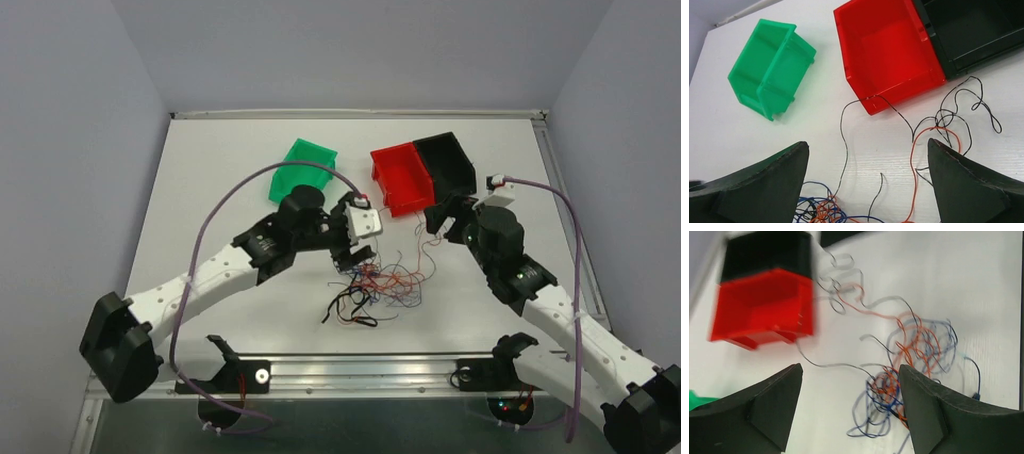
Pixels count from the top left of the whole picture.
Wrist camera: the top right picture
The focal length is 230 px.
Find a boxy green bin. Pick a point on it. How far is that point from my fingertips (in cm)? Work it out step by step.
Where the fingertips would meet: at (867, 145), depth ~ 14.9 cm
Boxy green bin: at (770, 68), depth ~ 40.3 cm
Forward = object depth - fingertip depth = 40.3 - 14.9 = 25.4 cm
Right of the fingertips ~ -18.1 cm
Down from the fingertips ~ -10.4 cm
Straight-line distance = sqrt(forward**2 + right**2 + down**2) = sqrt(25.4**2 + (-18.1)**2 + (-10.4)**2) = 32.9 cm
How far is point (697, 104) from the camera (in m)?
0.631
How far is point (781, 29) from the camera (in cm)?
43.4
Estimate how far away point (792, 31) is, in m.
0.411
